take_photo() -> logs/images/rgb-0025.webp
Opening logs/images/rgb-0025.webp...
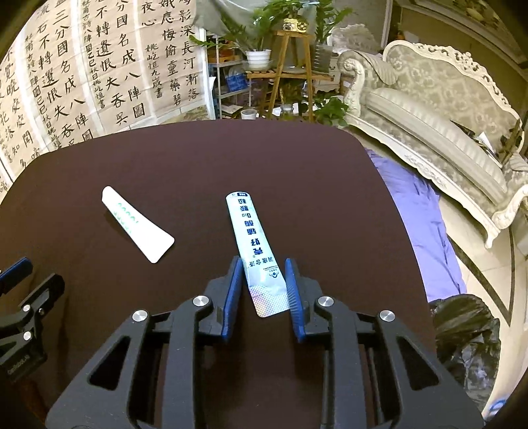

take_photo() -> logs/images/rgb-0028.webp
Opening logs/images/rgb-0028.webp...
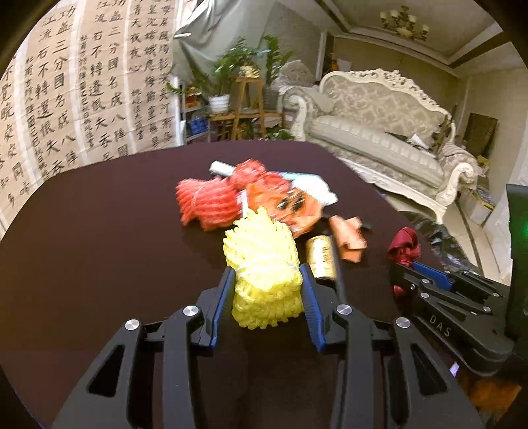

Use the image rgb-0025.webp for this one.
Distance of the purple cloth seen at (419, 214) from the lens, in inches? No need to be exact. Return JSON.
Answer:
{"estimate_in": 38}
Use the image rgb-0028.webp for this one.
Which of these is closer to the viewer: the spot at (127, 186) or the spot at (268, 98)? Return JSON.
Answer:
{"estimate": "spot at (127, 186)"}
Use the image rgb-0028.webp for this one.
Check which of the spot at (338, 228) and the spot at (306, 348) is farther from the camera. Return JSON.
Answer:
{"estimate": "spot at (338, 228)"}
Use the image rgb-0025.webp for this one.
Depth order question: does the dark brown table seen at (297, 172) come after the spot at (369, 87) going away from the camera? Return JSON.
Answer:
{"estimate": false}
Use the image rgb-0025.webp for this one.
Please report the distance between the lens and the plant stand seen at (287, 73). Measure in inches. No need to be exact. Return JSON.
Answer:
{"estimate_in": 39}
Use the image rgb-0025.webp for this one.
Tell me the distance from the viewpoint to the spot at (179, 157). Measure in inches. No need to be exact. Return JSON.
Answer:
{"estimate_in": 8}
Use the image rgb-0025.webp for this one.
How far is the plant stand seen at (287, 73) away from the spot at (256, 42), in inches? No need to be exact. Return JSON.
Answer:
{"estimate_in": 11}
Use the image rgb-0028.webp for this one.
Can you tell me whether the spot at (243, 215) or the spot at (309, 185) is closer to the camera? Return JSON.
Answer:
{"estimate": "spot at (243, 215)"}
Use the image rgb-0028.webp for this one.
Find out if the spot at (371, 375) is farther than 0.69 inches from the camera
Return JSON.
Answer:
{"estimate": true}
